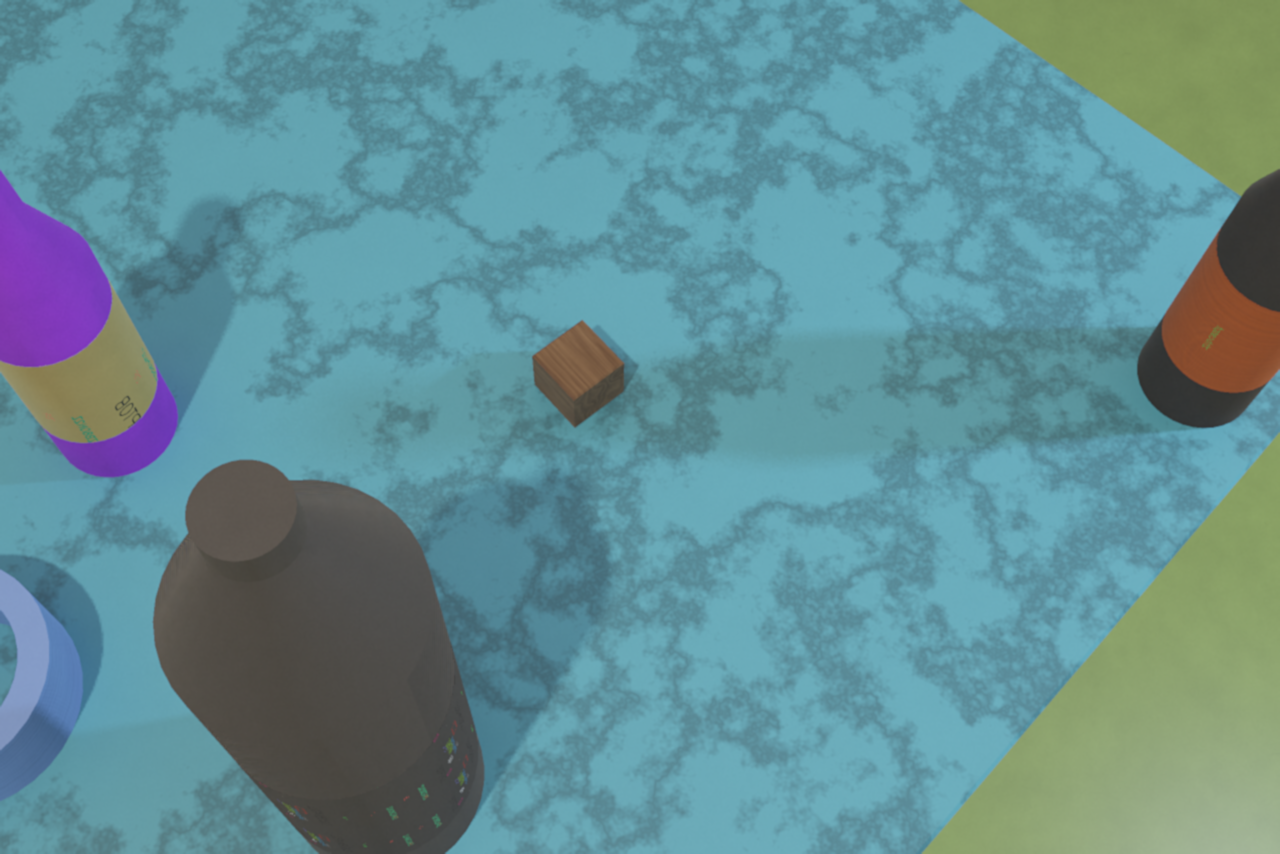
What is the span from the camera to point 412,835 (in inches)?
24.36

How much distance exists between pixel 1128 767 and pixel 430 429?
3.176 feet

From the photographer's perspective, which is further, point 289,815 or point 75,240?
point 75,240

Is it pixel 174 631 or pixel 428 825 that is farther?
pixel 428 825

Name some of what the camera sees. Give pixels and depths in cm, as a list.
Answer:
- bottle [321,660]: 45.0 cm

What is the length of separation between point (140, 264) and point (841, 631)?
41.2 cm

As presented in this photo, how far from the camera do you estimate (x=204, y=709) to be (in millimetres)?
465

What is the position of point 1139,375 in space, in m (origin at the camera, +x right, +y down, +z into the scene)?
(0.258, -0.027, 0.790)

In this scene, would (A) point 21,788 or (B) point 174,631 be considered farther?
(A) point 21,788

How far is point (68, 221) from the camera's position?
820 mm

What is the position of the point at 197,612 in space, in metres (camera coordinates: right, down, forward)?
(-0.129, 0.054, 0.445)

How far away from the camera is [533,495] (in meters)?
0.756

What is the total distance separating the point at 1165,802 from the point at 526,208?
97.2 cm

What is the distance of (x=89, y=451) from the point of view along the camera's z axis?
2.389 feet

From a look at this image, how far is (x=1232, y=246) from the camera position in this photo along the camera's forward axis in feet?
2.210

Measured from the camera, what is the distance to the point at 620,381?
2.521 ft

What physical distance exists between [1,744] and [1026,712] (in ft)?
1.493

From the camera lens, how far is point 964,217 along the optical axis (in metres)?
0.834
